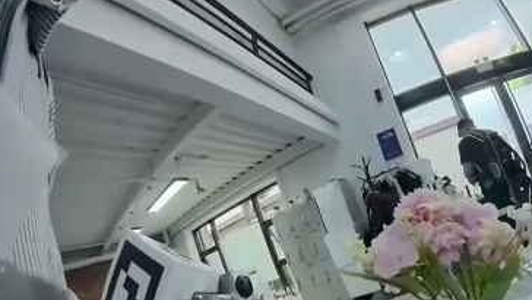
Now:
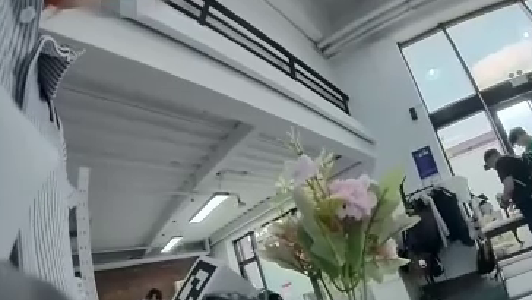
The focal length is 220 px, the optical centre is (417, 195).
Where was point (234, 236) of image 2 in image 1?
[193, 225]
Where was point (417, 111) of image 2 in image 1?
[382, 93]
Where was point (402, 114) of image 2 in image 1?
[367, 96]
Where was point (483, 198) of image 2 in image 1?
[446, 180]
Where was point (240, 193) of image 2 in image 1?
[199, 179]
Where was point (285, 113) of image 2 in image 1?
[248, 92]
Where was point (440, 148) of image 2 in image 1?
[405, 131]
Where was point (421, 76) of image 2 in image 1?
[387, 58]
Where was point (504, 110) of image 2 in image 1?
[469, 95]
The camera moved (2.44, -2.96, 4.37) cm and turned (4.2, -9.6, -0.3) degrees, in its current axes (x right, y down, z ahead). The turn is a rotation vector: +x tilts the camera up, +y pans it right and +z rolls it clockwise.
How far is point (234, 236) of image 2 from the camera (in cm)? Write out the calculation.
Match in image 1: (193, 225)
Lens distortion: too large to triangulate
Depth by eye ≈ 472.8 cm
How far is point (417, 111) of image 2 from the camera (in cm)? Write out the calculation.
Match in image 1: (382, 93)
Lens distortion: small
Corrected for the turn = (382, 93) rotated by (-4.2, 9.6, 0.3) degrees = (420, 113)
Shift in x = 420 - 417 = 3 px, too small to triangulate
Depth by eye ≈ 353.8 cm
